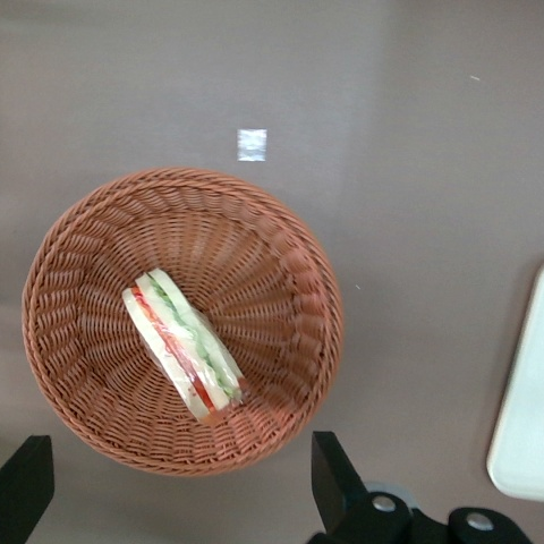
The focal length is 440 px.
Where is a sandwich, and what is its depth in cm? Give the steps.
Position in the image: (179, 337)
Endpoints: (158, 363), (210, 327)
Apparent size = sqrt((210 - 158)^2 + (363 - 327)^2) = 63 px
Actual size ≈ 5.4 cm
Depth = focal length * actual size / apparent size = 440 * 5.4 / 63 = 37.7 cm
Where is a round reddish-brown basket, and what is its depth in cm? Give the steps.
Position in the image: (247, 263)
Endpoints: (23, 321), (341, 321)
Apparent size = 341 - 23 = 318 px
Actual size ≈ 29.2 cm
Depth = focal length * actual size / apparent size = 440 * 29.2 / 318 = 40.4 cm
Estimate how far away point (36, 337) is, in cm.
41.2
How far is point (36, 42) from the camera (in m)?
0.416
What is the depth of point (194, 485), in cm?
49.2
